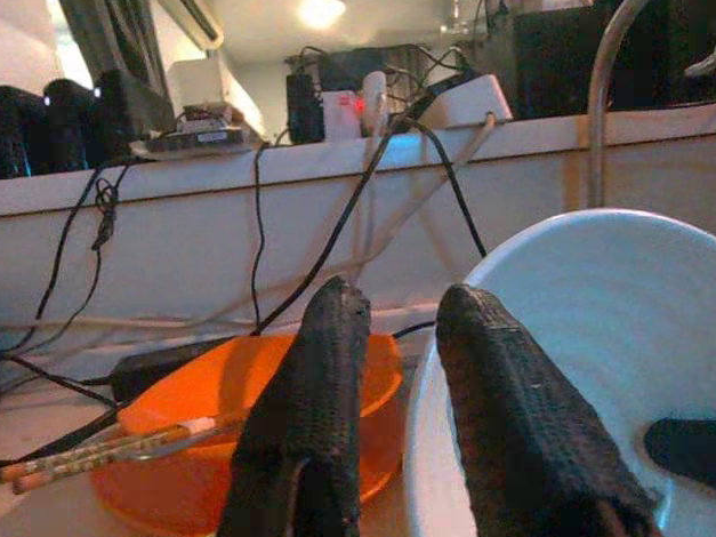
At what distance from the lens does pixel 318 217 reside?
0.504 meters

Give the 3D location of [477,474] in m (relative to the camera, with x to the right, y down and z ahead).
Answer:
(0.017, 0.030, 0.067)

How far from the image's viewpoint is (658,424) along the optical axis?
170 mm

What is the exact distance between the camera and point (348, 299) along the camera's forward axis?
0.092 m

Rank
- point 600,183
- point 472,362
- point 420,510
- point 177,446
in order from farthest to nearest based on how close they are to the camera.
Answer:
point 600,183, point 177,446, point 420,510, point 472,362

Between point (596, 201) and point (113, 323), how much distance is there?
1.781 ft

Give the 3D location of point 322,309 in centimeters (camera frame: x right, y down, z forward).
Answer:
(-0.7, 0.8, 8.8)

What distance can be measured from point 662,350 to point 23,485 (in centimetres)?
27.1

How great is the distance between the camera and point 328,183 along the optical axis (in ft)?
1.633

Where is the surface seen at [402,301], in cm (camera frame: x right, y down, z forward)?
(5.2, 3.9, 54.2)

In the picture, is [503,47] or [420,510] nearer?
[420,510]

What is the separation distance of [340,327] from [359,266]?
17.46 inches

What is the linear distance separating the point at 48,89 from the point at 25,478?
487mm

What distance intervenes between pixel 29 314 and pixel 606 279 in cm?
56.5

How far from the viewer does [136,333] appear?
0.519 meters

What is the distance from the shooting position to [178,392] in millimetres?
355

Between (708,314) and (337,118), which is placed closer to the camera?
(708,314)

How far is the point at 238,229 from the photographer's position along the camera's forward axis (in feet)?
1.650

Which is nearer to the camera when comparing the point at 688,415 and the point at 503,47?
the point at 688,415

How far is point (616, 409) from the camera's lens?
177mm

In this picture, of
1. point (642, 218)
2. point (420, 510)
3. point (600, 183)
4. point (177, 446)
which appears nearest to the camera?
point (420, 510)

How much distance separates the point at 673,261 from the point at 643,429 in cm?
6.6

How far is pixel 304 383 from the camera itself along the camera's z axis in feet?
0.223
